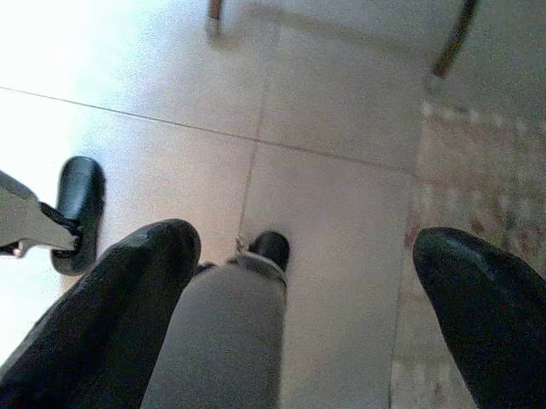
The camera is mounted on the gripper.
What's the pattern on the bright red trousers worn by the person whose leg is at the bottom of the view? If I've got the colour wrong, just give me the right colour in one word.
Grey

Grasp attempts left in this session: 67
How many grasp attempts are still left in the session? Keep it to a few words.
67 grasp attempts

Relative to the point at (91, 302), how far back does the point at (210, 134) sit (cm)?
Close to 55 cm.

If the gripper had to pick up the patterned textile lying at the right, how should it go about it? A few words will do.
Pinch an edge and lift gently

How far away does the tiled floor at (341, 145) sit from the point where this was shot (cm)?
Approximately 63 cm.

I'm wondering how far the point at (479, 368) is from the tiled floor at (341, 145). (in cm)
~58 cm

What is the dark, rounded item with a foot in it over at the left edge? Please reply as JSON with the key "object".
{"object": "shoe"}

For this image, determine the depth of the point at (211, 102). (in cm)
Maybe 61 cm.

